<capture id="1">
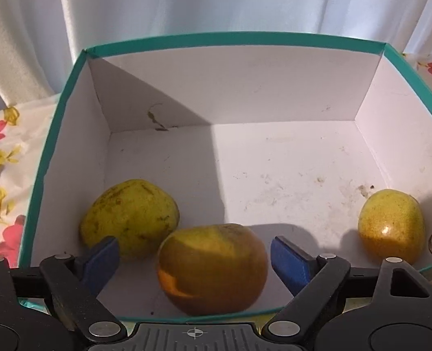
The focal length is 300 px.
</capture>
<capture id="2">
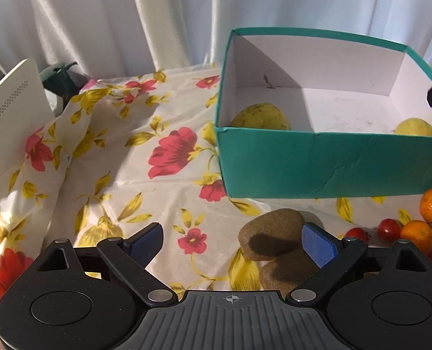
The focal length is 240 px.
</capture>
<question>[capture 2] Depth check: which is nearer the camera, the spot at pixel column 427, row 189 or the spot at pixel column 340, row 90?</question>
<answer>spot at pixel column 427, row 189</answer>
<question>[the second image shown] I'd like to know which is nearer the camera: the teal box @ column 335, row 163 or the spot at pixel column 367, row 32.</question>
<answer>teal box @ column 335, row 163</answer>
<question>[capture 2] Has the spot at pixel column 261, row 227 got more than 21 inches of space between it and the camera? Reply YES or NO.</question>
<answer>NO</answer>
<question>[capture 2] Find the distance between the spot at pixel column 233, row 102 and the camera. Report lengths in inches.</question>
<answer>13.0</answer>
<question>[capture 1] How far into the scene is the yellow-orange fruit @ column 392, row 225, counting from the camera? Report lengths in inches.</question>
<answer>8.0</answer>
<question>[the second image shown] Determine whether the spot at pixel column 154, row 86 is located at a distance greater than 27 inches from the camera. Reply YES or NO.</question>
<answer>NO</answer>
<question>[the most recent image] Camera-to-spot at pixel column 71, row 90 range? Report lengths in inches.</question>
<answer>16.3</answer>
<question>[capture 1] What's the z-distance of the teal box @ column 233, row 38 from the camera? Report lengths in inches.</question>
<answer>9.4</answer>
